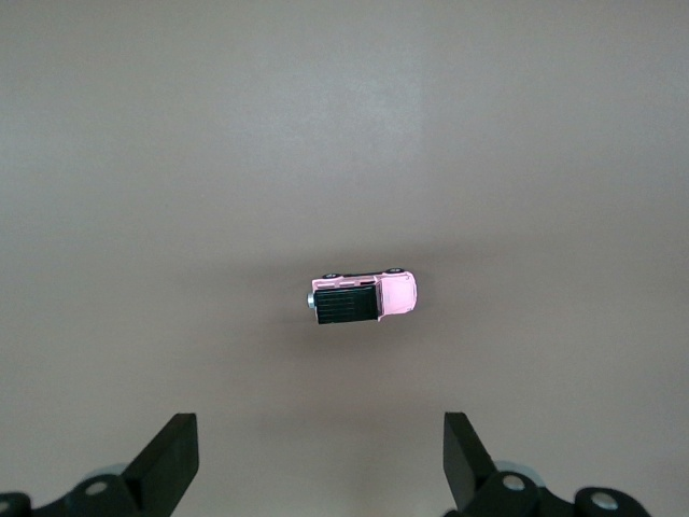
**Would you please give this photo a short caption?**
Pink toy car on a plain surface

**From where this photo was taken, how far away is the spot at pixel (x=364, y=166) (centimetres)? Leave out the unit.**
49.4

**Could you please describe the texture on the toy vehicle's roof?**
The black roof has ridges running along its length.

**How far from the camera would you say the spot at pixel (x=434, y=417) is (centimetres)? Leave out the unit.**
56.1

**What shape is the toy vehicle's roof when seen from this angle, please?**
Roughly rectangular

